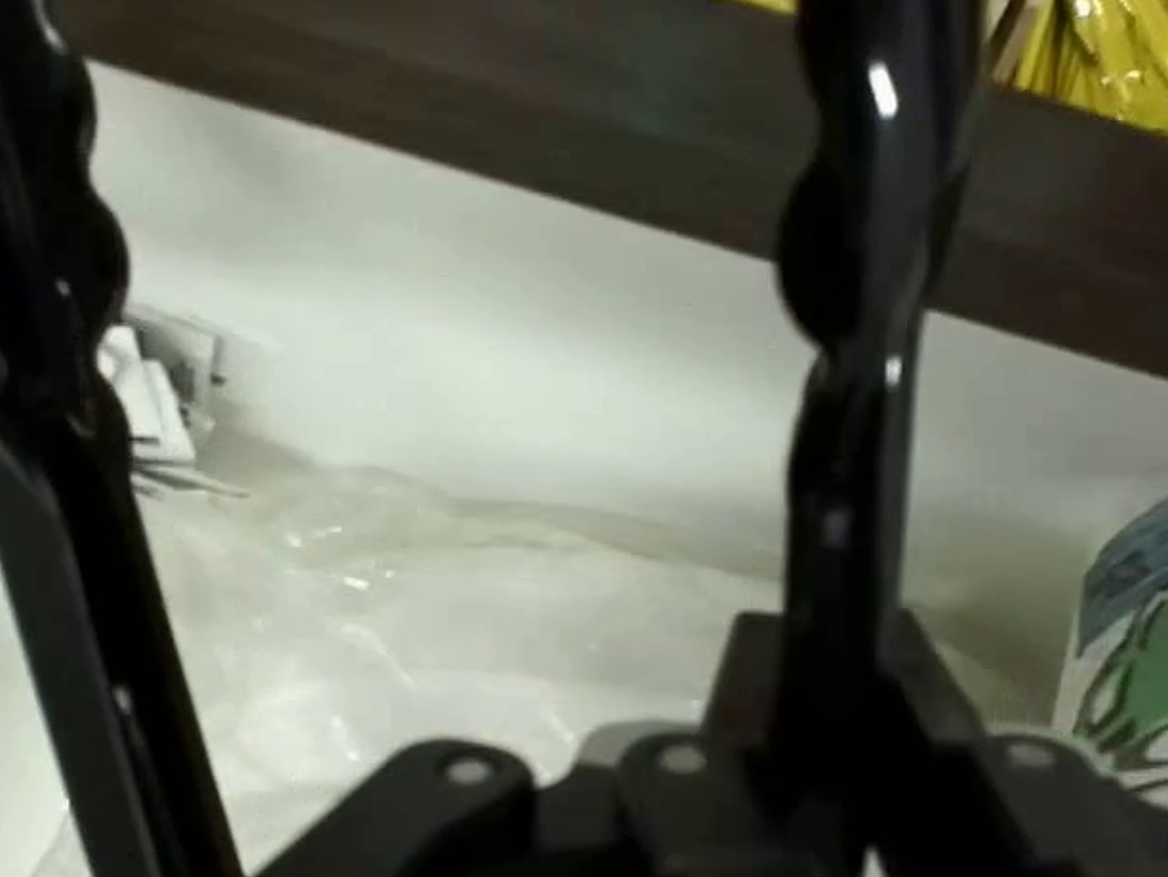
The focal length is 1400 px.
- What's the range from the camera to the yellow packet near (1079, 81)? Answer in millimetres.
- The depth of the yellow packet near (1079, 81) is 584 millimetres.
